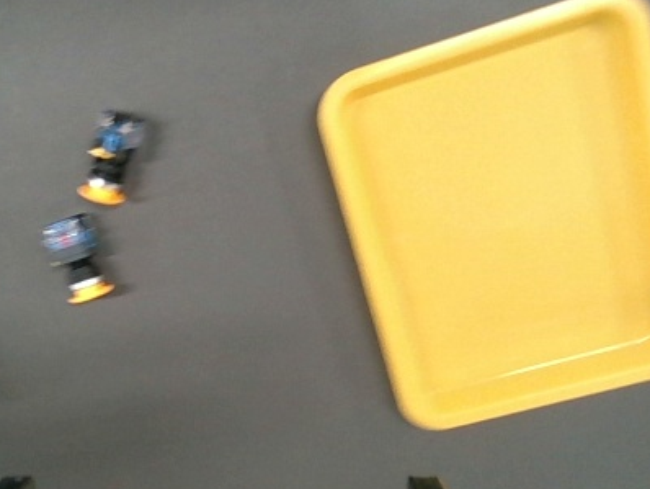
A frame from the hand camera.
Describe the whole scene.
The view looks down on a dark gray surface, with an empty yellow tray on the right, partly out of frame. On the left are two small, slightly blurry objects in blue and black with orange ends. Small dark tips show at the bottom edge of the picture.
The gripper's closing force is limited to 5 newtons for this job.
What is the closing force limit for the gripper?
The closing force limit is 5 newtons.
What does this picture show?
A yellow tray and two small dark and blue objects with orange ends lie on a plain gray surface.
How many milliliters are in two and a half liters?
2,500 milliliters
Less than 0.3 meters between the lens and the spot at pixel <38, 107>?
no
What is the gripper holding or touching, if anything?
The gripper does not appear to be holding or touching anything.
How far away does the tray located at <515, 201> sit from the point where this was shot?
0.580 meters
